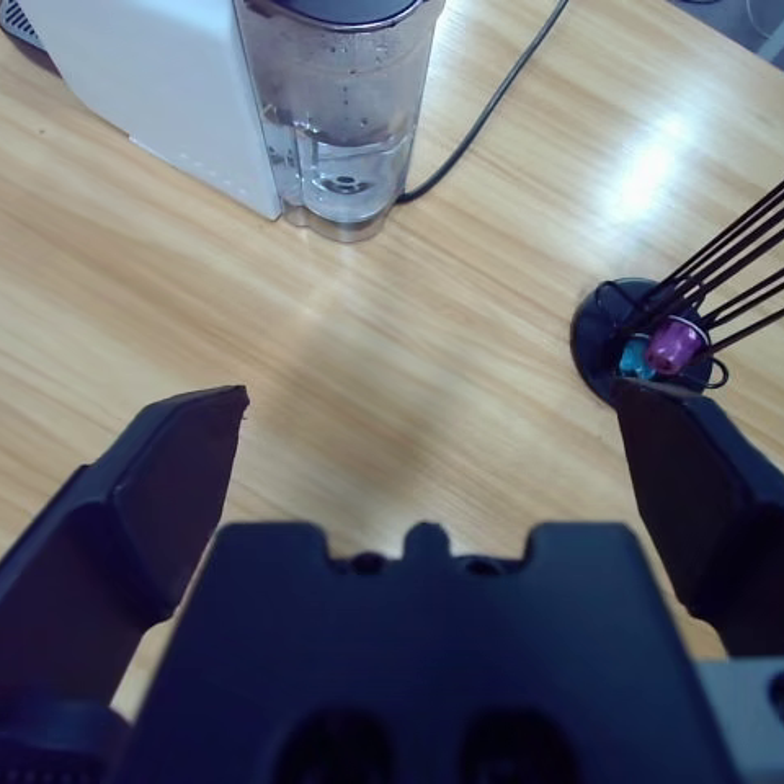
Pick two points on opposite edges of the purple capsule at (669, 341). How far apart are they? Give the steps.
Actual size ≈ 2.7 cm
Edge pixels: (657, 329), (689, 361)
Apparent size = √((689 - 657)² + (361 - 329)²) = 45 px
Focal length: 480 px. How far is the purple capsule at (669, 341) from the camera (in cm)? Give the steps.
Distance from the camera = focal length × actual size / apparent size = 480 × 2.7 / 45 = 28.8 cm
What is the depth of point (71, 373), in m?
0.311
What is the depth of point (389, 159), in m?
0.296
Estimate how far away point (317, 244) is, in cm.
35.6
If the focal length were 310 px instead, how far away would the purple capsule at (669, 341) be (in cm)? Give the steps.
Distance from the camera = focal length × actual size / apparent size = 310 × 2.7 / 45 = 18.6 cm
